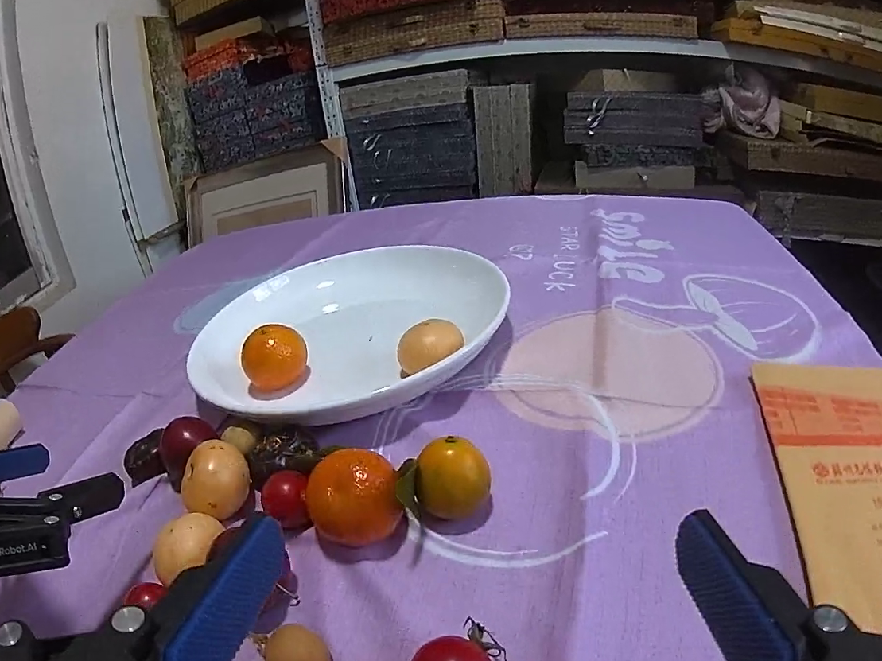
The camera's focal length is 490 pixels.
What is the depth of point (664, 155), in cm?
119.8
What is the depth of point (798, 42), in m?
0.852
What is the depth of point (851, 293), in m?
1.146
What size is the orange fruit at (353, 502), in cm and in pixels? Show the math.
Physical span ≈ 4.5 cm
Opposite edges: (344, 448), (361, 545)
Span in pixels = √((361 − 344)² + (545 − 448)²) = 98 px
